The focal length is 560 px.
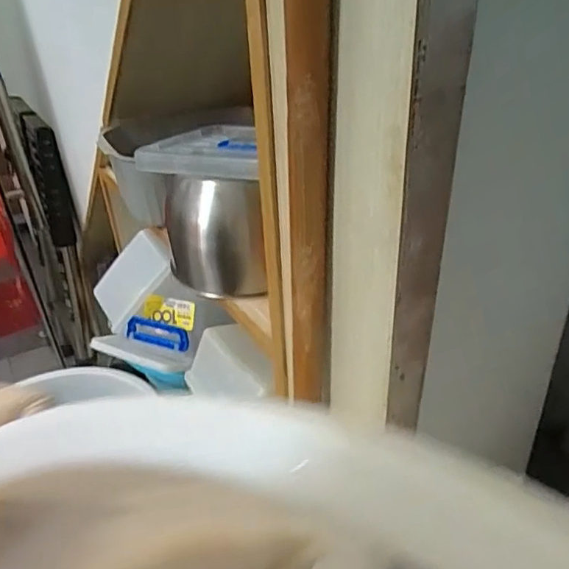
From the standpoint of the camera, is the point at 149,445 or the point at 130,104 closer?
the point at 149,445

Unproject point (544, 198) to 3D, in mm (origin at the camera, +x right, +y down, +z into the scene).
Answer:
(196, -65, 416)

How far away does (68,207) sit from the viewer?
154.1 centimetres

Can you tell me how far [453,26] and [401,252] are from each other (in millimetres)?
128

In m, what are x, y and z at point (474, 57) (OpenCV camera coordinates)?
(0.102, -0.121, 0.300)

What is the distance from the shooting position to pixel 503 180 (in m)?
0.393

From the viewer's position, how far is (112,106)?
1.054 m

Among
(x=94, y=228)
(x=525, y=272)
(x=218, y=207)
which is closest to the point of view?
(x=525, y=272)

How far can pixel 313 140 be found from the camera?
374 mm

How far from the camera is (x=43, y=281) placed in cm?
174.1

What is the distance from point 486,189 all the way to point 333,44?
0.482ft

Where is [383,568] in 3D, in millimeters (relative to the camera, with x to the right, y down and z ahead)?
(99, 286, 542)

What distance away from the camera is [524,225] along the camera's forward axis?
0.429m

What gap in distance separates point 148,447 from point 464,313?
38.4 centimetres

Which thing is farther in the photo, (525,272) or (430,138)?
(525,272)

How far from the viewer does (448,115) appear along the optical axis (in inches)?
12.03

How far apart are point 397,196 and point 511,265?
176 mm

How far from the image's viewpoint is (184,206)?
704 mm

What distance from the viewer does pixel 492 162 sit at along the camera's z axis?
0.375 m

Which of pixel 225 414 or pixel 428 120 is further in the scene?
pixel 428 120

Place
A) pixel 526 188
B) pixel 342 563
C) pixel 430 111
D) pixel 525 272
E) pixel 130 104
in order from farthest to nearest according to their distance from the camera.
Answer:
pixel 130 104, pixel 342 563, pixel 525 272, pixel 526 188, pixel 430 111

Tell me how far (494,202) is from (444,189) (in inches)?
3.52

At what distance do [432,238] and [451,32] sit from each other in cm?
11.9
